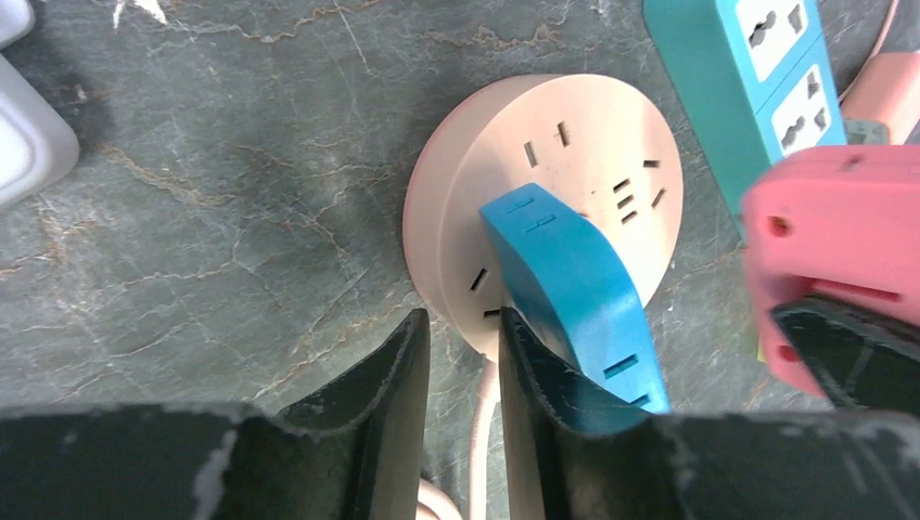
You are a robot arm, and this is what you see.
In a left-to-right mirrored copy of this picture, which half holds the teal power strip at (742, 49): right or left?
Left.
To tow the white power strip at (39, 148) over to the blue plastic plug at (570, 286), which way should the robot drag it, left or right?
Right.
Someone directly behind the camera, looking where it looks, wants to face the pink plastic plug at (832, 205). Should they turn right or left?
Right.
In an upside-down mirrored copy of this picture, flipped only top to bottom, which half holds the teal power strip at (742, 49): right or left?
Right.
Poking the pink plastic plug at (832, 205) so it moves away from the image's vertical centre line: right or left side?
Left.
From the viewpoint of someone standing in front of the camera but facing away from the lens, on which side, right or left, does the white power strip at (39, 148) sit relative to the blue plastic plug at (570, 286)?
Left.
